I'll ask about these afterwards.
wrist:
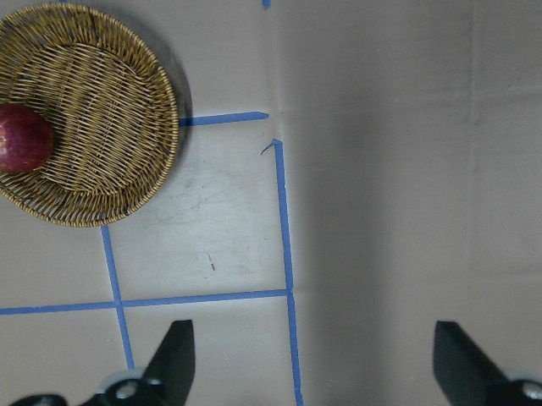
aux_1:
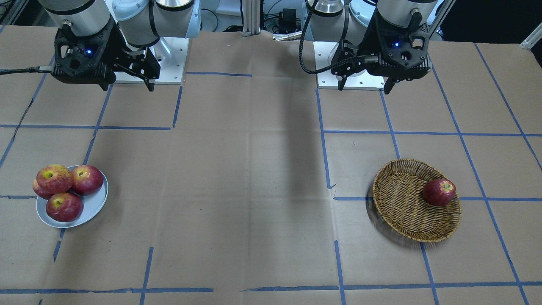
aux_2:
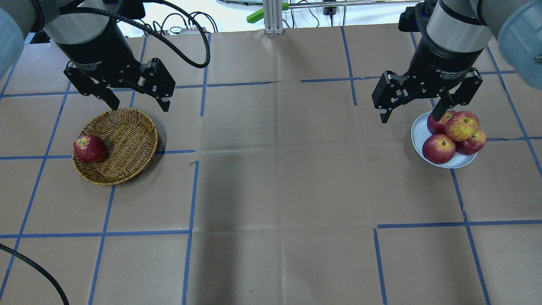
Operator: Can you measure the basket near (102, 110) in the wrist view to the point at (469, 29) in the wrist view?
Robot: 44.2 cm
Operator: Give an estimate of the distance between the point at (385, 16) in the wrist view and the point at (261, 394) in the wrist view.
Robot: 53.4 cm
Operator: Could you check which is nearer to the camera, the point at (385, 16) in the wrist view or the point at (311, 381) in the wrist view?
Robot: the point at (385, 16) in the wrist view
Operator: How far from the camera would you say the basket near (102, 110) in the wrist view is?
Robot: 47.6 cm
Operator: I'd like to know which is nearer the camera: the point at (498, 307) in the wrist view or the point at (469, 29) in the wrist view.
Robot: the point at (469, 29) in the wrist view
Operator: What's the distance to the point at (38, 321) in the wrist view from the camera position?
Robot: 55.8 cm
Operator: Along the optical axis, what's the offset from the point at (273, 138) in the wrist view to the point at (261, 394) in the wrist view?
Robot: 9.5 cm
